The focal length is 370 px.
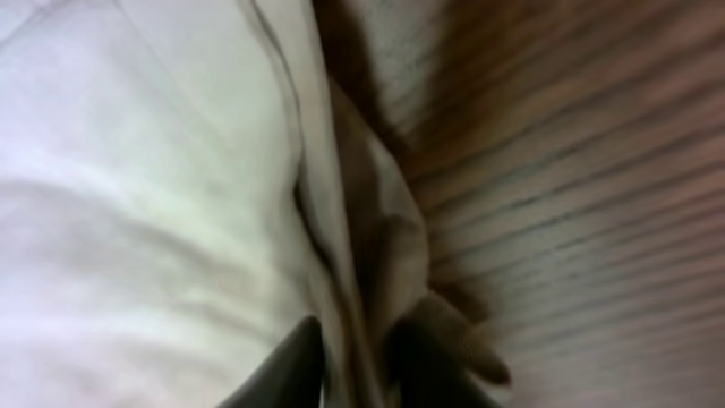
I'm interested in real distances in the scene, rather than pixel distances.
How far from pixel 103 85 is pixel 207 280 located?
0.060 m

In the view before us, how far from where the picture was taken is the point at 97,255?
0.383 ft

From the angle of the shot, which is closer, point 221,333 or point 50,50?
point 50,50

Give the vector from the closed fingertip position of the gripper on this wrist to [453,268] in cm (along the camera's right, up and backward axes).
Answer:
(2.8, 1.5, -1.4)

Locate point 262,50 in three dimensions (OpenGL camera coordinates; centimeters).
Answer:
(-2.2, 3.4, -8.1)

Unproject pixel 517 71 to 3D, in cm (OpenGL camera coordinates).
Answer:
(3.5, 2.9, -8.1)

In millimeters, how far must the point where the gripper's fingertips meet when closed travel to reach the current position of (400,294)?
16

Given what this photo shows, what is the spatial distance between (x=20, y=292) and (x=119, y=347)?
0.040 meters

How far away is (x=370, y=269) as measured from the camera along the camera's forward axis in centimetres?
9.9

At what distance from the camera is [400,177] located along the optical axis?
0.093 meters

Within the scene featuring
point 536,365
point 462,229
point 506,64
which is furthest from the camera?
point 536,365

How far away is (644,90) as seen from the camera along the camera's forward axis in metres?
0.078

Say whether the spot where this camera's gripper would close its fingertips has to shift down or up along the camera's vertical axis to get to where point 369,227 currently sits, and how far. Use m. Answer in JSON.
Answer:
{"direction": "up", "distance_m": 0.028}

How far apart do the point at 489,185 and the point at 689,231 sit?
0.167 ft

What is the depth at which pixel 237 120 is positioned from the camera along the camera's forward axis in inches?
3.49

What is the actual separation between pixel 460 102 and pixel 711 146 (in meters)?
0.056

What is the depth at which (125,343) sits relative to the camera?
0.136m

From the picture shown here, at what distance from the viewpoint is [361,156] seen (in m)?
0.089

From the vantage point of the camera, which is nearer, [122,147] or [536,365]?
[122,147]

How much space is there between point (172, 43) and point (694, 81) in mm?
113

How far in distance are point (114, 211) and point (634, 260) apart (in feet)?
0.483

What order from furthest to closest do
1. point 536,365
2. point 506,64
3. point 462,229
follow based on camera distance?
point 536,365, point 462,229, point 506,64

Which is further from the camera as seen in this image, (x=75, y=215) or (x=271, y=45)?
(x=75, y=215)

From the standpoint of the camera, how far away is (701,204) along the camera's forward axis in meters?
0.088

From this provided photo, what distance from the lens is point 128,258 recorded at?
0.377 ft

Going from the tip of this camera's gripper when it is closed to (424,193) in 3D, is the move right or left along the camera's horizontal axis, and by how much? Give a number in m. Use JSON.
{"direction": "right", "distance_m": 0.018}

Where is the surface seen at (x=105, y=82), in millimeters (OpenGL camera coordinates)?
(-63, 30, -91)
